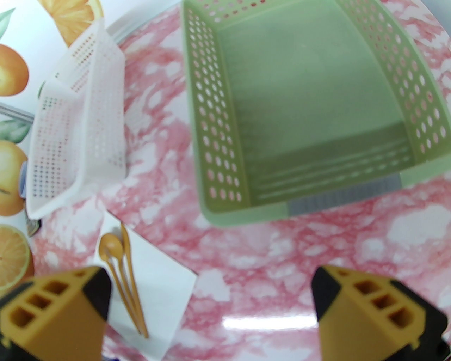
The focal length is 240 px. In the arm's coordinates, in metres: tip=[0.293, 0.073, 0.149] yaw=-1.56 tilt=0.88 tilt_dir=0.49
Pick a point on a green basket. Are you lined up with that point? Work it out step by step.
Green basket: pixel (318, 107)
Spot straight below the gripper: (287, 254)
Offset right in the picture ≈ 0.051 m
Offset up in the picture ≈ 0.144 m
Picture right, in the arm's axes = (cos(yaw), sin(yaw)) = (cos(-1.56), sin(-1.56)) = (0.011, -1.000)
Picture up, in the arm's axes = (-sin(yaw), cos(yaw)) = (1.000, 0.011)
Move = offset right × picture right + offset up × picture up = 0.051 × (0.011, -1.000) + 0.144 × (1.000, 0.011) = (0.145, -0.049) m
Target = tip + move = (0.293, 0.073) + (0.145, -0.049) = (0.438, 0.024) m
Length of the move = √(0.145² + (-0.049)²) = 0.153 m
Lined up (within 0.02 m)? 0.153 ≥ 0.02, so no
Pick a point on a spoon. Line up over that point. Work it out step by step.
Spoon: pixel (105, 248)
Spot straight below the gripper: (287, 254)
Offset right in the picture ≈ -0.269 m
Offset up in the picture ≈ -0.006 m (measured in the arm's xy plane; from this camera angle, the point appears above the landing spot)
Picture right, in the arm's axes = (cos(yaw), sin(yaw)) = (cos(-1.56), sin(-1.56)) = (0.011, -1.000)
Picture up, in the arm's axes = (-sin(yaw), cos(yaw)) = (1.000, 0.011)
Move = offset right × picture right + offset up × picture up = -0.269 × (0.011, -1.000) + (-0.006) × (1.000, 0.011) = (-0.009, 0.269) m
Target = tip + move = (0.293, 0.073) + (-0.009, 0.269) = (0.284, 0.342) m
Length of the move = √((-0.009)² + 0.269²) = 0.269 m
Already lined up (within 0.02 m)? 0.269 ≥ 0.02, so no
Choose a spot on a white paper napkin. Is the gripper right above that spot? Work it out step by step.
White paper napkin: pixel (165, 283)
Spot straight below the gripper: (287, 254)
Offset right in the picture ≈ -0.157 m
Offset up in the picture ≈ -0.045 m
Picture right, in the arm's axes = (cos(yaw), sin(yaw)) = (cos(-1.56), sin(-1.56)) = (0.011, -1.000)
Picture up, in the arm's axes = (-sin(yaw), cos(yaw)) = (1.000, 0.011)
Move = offset right × picture right + offset up × picture up = -0.157 × (0.011, -1.000) + (-0.045) × (1.000, 0.011) = (-0.047, 0.157) m
Target = tip + move = (0.293, 0.073) + (-0.047, 0.157) = (0.246, 0.230) m
Length of the move = √((-0.047)² + 0.157²) = 0.164 m
Lined up (within 0.02 m)? 0.164 ≥ 0.02, so no
